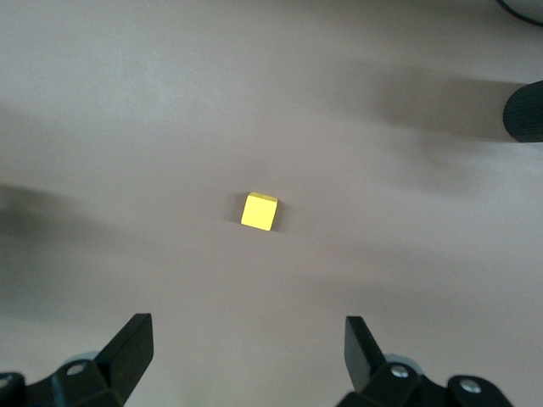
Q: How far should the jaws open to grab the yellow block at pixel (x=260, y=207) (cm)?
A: I'd estimate 5.0 centimeters.
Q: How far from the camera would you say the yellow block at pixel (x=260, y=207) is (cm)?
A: That's 53.7 centimeters.
